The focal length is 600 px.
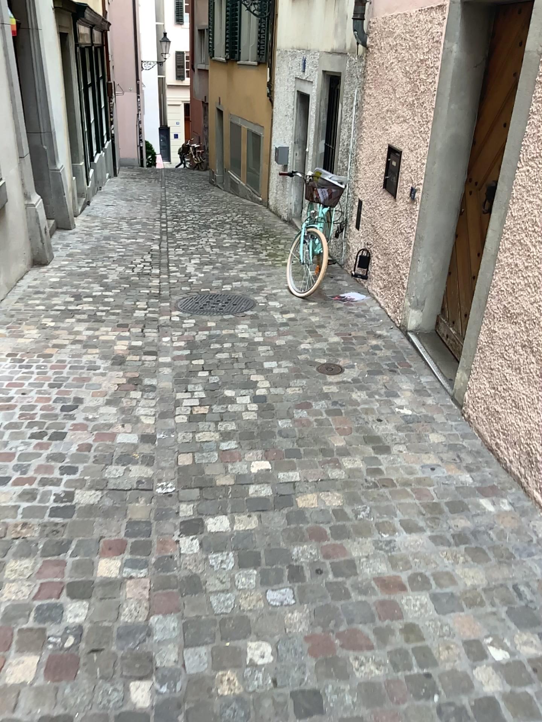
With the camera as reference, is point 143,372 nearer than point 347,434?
No

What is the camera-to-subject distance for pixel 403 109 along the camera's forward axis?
4328 millimetres

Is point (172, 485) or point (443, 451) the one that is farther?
point (443, 451)

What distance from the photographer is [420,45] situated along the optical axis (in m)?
4.09

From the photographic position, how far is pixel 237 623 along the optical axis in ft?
6.47

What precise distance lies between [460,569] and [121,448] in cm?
164

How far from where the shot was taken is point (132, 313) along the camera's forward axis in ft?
15.8

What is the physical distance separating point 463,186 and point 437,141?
34 centimetres

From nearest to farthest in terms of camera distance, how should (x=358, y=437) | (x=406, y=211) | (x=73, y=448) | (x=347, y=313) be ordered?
(x=73, y=448)
(x=358, y=437)
(x=406, y=211)
(x=347, y=313)

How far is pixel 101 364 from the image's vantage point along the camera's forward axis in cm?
390

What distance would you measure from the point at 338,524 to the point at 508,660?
2.60ft

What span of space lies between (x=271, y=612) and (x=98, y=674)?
1.87 feet

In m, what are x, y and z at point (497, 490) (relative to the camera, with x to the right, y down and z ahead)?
(1.01, 0.62, 2.69)

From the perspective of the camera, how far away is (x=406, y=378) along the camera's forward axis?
381 cm

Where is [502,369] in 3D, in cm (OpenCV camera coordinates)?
(114, 8, 295)

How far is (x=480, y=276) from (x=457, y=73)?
148 cm

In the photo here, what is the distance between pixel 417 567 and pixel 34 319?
3.54 meters

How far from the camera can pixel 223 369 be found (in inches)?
154

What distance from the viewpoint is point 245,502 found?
2592mm

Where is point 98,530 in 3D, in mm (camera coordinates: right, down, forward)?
(-671, 696, 2361)

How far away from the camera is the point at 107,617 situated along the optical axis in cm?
197

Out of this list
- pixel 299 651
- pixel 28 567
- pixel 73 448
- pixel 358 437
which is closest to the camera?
pixel 299 651
